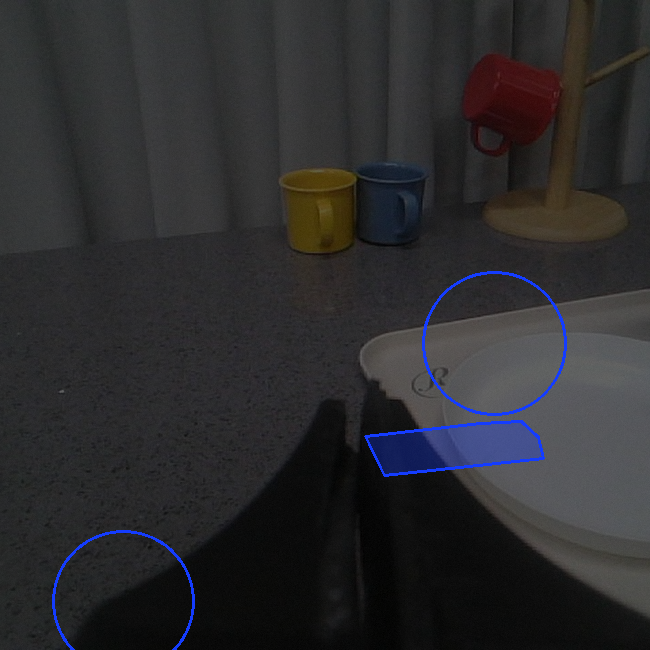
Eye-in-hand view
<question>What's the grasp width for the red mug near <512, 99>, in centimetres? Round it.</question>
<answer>9 cm.</answer>
